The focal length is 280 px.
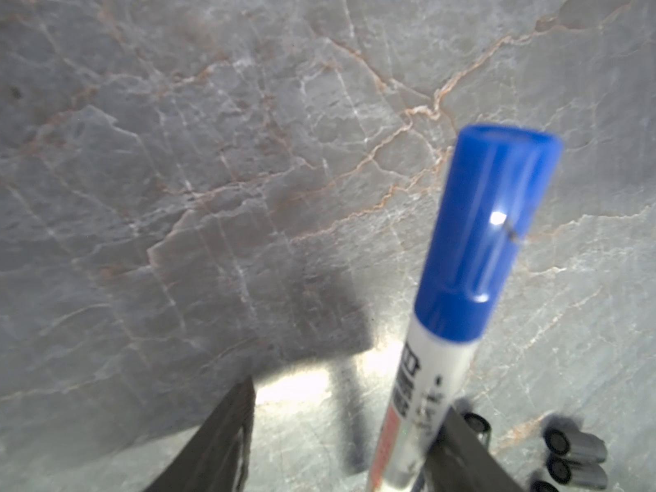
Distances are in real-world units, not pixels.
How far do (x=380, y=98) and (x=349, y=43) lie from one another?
0.018 metres

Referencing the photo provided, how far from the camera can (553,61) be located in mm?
113

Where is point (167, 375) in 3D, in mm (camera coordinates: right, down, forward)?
(-51, 39, 90)

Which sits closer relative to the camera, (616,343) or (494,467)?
(494,467)

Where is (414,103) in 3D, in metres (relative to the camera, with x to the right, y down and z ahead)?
(0.031, -0.047, 0.098)

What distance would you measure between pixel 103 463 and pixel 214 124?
105mm

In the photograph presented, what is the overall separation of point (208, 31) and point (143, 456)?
124 mm

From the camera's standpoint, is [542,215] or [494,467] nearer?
[494,467]

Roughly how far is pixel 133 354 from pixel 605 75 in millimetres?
214

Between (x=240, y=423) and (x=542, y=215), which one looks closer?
(x=240, y=423)

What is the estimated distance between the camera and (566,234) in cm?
13.4

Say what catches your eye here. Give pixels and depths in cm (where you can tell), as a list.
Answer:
- barrel [420,400]: 6.0 cm
- blue cap [487,230]

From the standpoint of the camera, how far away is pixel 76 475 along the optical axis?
0.285 ft

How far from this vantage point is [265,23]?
79 millimetres

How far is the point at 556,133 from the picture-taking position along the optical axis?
0.120 m

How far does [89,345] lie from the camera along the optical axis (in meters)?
0.081

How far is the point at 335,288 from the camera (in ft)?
0.334

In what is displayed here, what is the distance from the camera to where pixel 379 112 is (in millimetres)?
95
